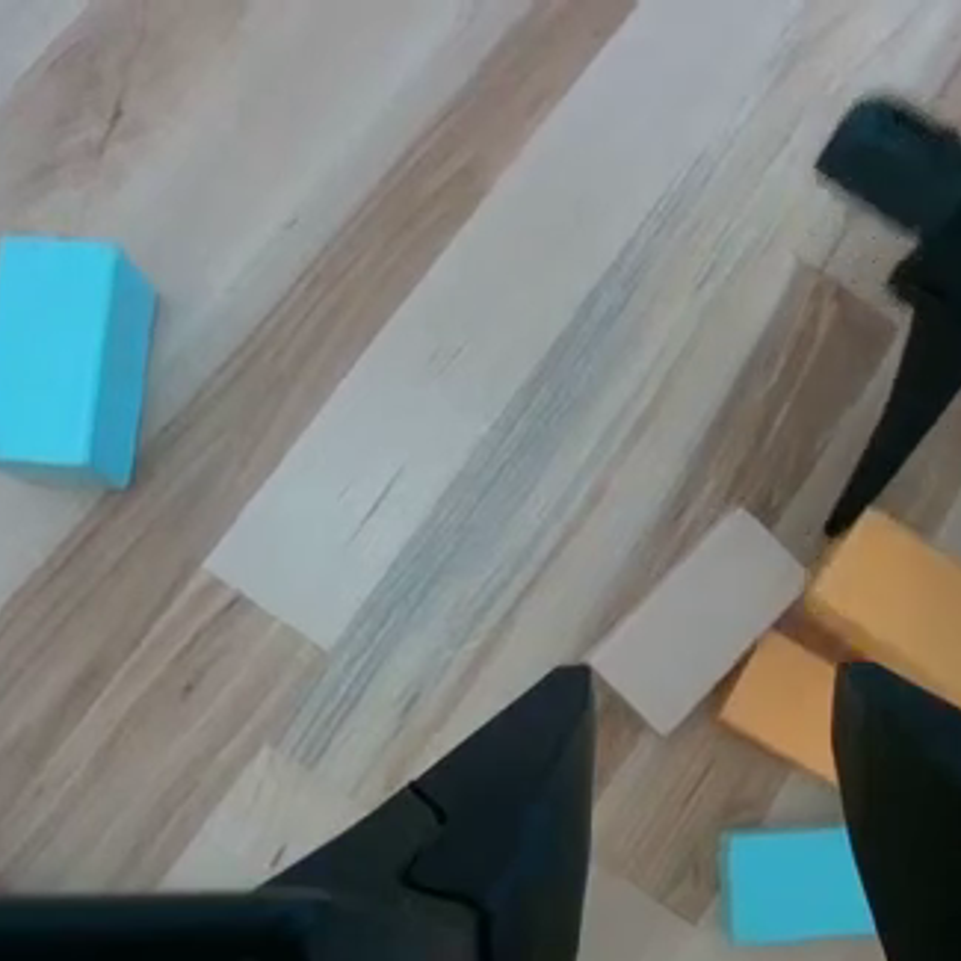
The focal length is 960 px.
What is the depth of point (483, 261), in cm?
29.6
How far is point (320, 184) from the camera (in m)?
0.292
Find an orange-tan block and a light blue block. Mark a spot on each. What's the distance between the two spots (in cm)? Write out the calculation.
Orange-tan block: pixel (921, 616), depth ≈ 25.3 cm
Light blue block: pixel (60, 394), depth ≈ 24.5 cm
Gap across the image ≈ 23.1 cm
Depth gap = 25.3 - 24.5 = 0.8 cm
Straight-line distance = sqrt(gap across the image^2 + depth gap^2) = sqrt(23.1^2 + 0.8^2) = 23.1 cm
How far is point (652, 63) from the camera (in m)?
0.313
